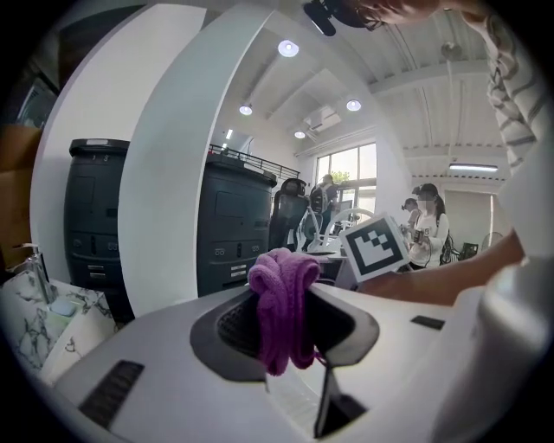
Seen from the camera, the bunched purple terry cloth at [283, 302] lies at a depth of 0.08 m.
The picture puts the point at [293, 244] at a depth of 1.37 m.
Ranking the point at [299, 143] and the point at [273, 176] by depth, the farther comes out as the point at [299, 143].
The point at [389, 156] and the point at [266, 122] differ in depth, and the closer of them is the point at [389, 156].
Looking at the point at [274, 238] and the point at [173, 233], the camera sits closer to the point at [173, 233].
